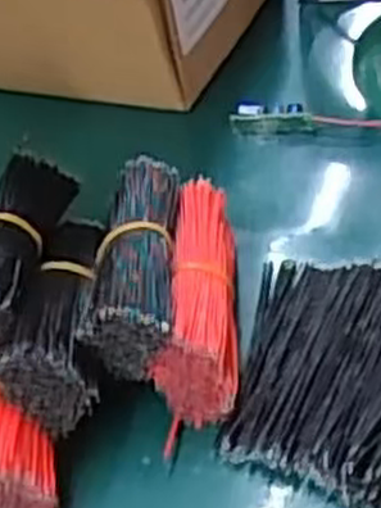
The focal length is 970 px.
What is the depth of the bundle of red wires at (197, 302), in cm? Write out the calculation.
Edges: (197, 177), (197, 428)
True size ≈ 10.0 cm
Size in the image = 428 − 177 = 251 px
Depth = focal length × true size ÷ size in the image = 970 × 10.0 ÷ 251 = 38.6 cm
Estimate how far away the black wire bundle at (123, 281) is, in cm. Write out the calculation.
Edges: (165, 162), (115, 378)
True size ≈ 8.8 cm
Size in the image = √((165 − 115)² + (378 − 162)²) = 222 px
Depth = focal length × true size ÷ size in the image = 970 × 8.8 ÷ 222 = 38.5 cm
